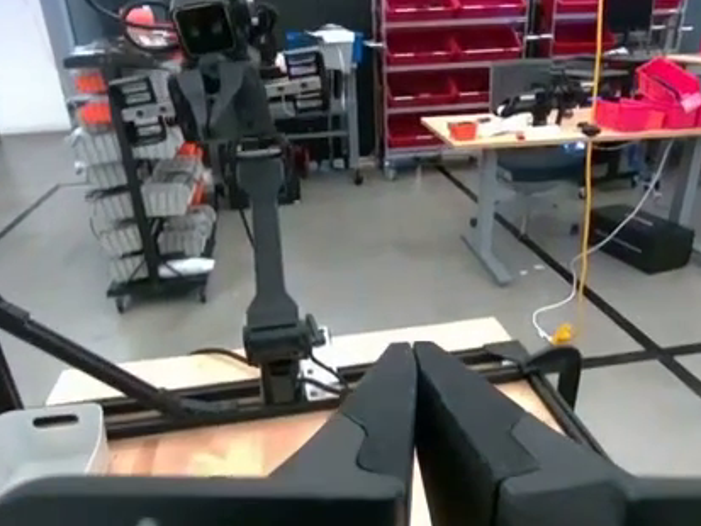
Q: Determine the distance from the white bin seen at (5, 453) to the surface at (428, 270). Give it in metres. Number only.
A: 2.52
Q: I'd like to know the distance between the surface at (403, 5) and the surface at (392, 7). Give it in metres. Number only.
A: 0.08
Q: Need depth of the surface at (387, 455) from the camera. Give it in metres. Number only.
A: 0.06
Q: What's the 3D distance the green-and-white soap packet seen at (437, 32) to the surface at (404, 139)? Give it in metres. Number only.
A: Not in view
